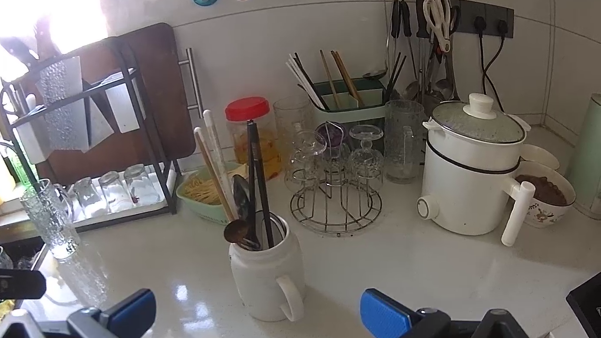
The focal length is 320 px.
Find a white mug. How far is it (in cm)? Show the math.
Position in the image: (269, 278)
Edge pixels: (235, 281), (302, 266)
Span in the image = √((302 - 235)² + (281 - 266)²) = 69 px
Physical span ≈ 8.3 cm
Depth = focal length · physical span / span in the image = 320 · 8.3 / 69 = 38.5 cm
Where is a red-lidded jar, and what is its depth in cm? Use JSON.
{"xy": [245, 109], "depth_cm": 61.0}
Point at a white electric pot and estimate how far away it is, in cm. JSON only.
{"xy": [474, 143], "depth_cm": 36.4}
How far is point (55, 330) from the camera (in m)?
0.074
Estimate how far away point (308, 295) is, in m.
0.435
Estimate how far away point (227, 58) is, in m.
0.628
